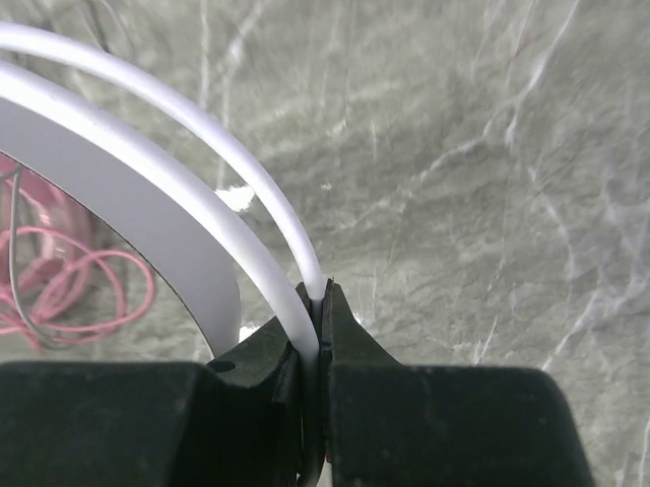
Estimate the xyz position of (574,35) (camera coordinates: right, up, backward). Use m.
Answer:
(0.160, 0.137, -0.261)

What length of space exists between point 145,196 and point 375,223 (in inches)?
8.49

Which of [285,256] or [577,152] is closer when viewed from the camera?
[577,152]

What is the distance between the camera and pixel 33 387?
0.033 m

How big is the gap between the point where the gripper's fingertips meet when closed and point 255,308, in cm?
20.2

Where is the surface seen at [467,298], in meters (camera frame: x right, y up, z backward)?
(0.101, -0.043, -0.298)

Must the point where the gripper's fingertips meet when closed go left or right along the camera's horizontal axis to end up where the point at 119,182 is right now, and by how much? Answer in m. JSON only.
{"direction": "left", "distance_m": 0.050}

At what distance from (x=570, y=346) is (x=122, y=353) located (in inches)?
15.04

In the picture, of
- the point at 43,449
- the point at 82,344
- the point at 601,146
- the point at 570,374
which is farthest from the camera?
the point at 82,344

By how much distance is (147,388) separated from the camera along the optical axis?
33 mm

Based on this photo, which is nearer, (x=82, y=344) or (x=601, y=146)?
(x=601, y=146)

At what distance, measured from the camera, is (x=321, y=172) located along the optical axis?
1.020 feet

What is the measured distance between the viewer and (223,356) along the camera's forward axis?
0.080 m

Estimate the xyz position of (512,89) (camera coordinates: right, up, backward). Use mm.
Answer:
(124, 105, -274)

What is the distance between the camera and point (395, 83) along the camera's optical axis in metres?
0.290

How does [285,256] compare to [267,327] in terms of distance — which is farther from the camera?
[285,256]

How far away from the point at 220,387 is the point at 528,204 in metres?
0.286

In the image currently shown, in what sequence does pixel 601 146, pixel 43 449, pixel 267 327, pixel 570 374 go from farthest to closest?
pixel 570 374
pixel 601 146
pixel 267 327
pixel 43 449

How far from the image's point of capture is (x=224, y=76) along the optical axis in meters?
0.319

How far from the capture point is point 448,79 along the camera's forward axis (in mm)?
282

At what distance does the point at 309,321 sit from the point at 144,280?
0.309m

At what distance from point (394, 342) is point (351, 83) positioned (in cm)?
20.1

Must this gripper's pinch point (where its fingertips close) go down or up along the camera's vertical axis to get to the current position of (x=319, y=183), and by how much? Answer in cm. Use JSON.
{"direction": "up", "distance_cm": 6.4}

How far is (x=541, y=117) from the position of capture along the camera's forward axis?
0.891ft

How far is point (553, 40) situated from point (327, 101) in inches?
6.25

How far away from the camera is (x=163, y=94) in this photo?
0.098m

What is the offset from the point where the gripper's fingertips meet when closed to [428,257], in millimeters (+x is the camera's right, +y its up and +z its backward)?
(77, 7, -151)
